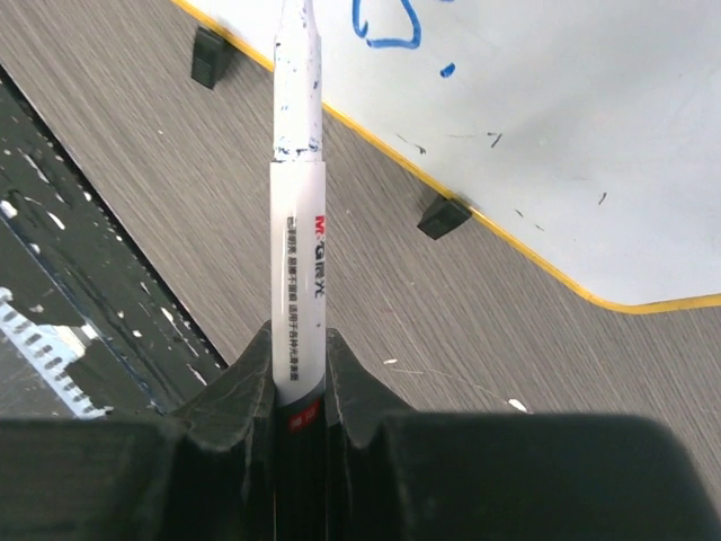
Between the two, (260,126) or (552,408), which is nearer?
(260,126)

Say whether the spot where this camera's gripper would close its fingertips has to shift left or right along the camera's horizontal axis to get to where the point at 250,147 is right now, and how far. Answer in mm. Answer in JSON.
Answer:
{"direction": "left", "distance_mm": 44}

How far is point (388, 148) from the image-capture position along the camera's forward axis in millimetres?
241

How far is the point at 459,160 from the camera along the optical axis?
0.220 meters

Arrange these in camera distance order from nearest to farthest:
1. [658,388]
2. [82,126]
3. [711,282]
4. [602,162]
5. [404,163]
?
[602,162] → [711,282] → [404,163] → [82,126] → [658,388]

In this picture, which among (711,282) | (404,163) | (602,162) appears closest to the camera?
(602,162)

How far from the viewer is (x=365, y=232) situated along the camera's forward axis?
28.1 centimetres

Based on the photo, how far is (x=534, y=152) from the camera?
0.627 feet

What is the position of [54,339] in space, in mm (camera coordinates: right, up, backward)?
(-215, -49, -320)

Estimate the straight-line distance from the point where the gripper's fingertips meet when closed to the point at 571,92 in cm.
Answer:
11.4

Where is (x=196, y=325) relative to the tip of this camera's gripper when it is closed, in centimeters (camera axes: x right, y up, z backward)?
(-9.0, -1.6, -16.3)

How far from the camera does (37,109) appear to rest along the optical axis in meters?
0.268

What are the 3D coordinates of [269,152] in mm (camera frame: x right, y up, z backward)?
(-51, 66, -269)

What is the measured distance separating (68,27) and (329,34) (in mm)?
163

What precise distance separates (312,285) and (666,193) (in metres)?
0.143

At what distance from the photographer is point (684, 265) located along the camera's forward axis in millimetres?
201

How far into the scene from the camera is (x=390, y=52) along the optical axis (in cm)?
18.5

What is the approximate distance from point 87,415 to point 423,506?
0.383m

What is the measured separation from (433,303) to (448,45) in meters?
0.158

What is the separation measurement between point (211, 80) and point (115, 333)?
18.4cm

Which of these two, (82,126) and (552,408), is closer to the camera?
(82,126)

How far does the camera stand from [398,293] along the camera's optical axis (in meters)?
0.293

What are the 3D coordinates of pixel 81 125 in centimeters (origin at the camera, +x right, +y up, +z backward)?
(-16.3, 8.5, -27.0)

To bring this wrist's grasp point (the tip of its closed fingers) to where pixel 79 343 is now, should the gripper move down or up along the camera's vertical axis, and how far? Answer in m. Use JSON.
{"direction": "down", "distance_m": 0.031}

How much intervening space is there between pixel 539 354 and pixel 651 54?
19.7 cm

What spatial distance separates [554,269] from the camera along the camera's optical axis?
25.4 cm
